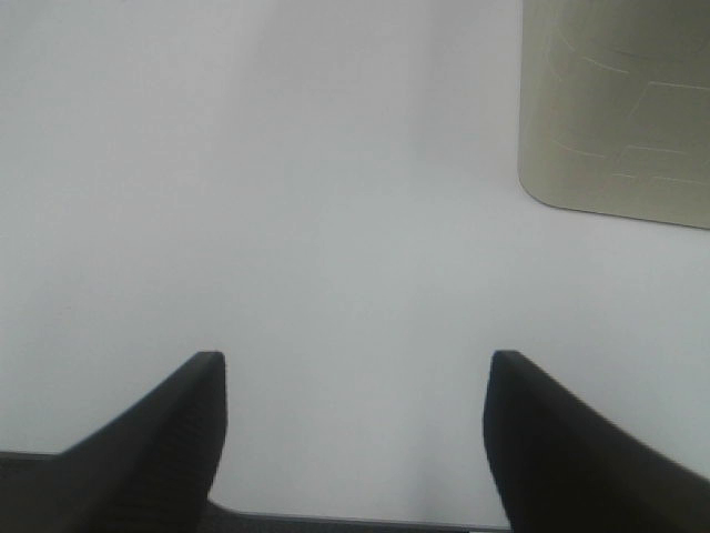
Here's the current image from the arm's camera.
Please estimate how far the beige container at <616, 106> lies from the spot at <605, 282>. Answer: 12.2 cm.
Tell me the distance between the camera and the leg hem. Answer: Not in this picture.
